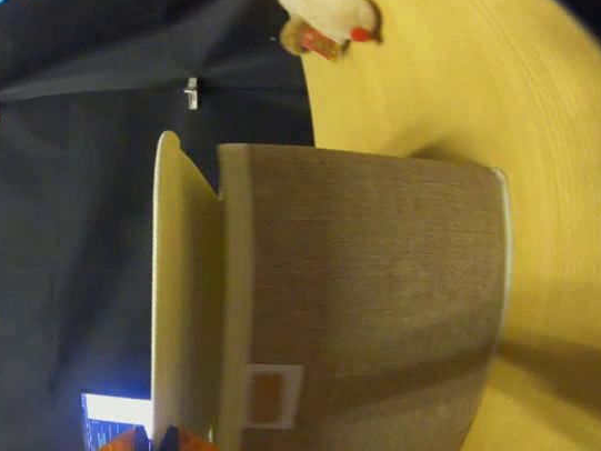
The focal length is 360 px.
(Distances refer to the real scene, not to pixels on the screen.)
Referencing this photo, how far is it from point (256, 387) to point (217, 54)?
93.6 centimetres

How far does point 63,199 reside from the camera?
89.5 centimetres

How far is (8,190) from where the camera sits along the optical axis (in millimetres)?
886

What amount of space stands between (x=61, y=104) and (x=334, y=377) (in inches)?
45.80

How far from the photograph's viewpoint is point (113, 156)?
0.908 metres

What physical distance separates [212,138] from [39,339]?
0.893 metres

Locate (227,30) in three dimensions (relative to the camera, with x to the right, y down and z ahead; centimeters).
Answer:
(-12.0, -55.2, 77.0)

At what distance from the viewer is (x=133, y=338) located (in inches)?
35.36

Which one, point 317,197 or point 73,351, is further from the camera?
point 73,351

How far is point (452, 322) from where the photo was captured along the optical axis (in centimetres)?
18.9

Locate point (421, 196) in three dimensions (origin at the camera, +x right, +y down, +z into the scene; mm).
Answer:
(68, -20, 192)

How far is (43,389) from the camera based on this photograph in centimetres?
85.8

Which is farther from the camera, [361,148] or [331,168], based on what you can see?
[361,148]

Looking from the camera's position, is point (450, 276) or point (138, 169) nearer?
point (450, 276)

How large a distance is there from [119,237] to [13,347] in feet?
1.990

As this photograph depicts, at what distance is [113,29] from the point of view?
70.8cm

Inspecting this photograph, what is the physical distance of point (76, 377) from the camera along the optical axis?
875mm

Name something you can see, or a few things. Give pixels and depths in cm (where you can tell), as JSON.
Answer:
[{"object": "yellow wooden table", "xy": [550, 141]}, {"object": "brown fabric storage box", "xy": [371, 310], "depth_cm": 17.8}, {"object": "lit screen", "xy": [109, 414], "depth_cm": 74.6}]
